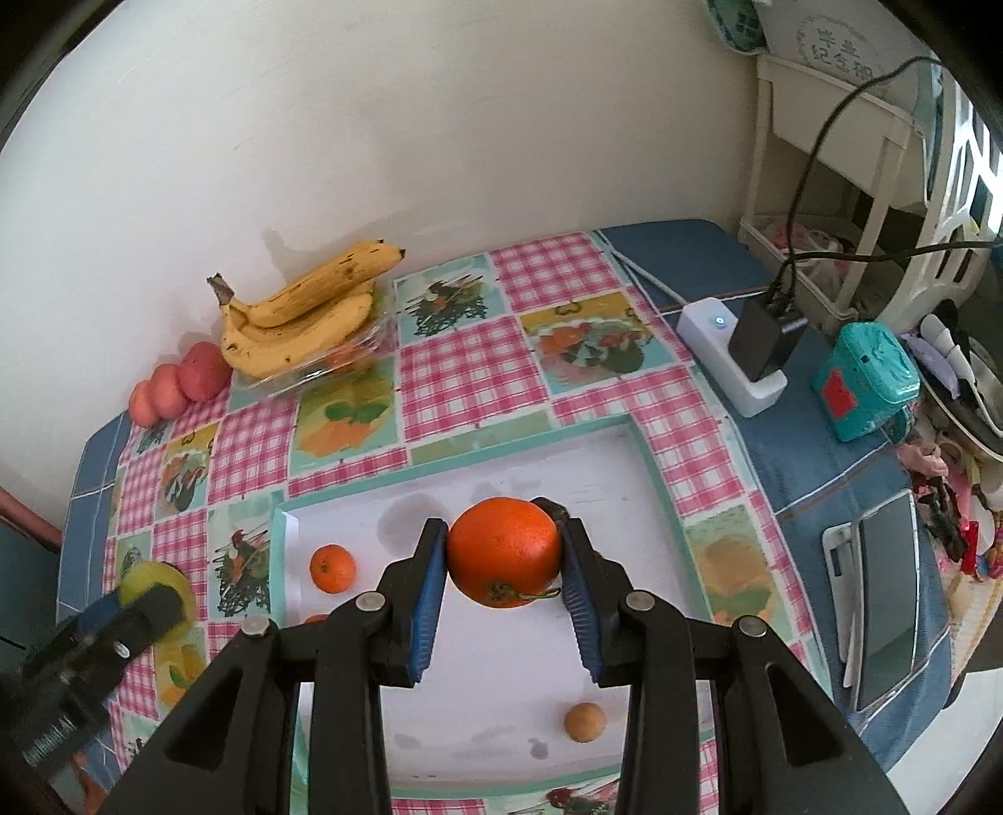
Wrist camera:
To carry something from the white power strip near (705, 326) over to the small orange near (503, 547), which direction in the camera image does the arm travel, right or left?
left
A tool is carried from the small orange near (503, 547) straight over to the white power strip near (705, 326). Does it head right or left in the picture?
right
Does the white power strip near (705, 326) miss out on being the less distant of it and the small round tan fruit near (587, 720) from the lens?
yes
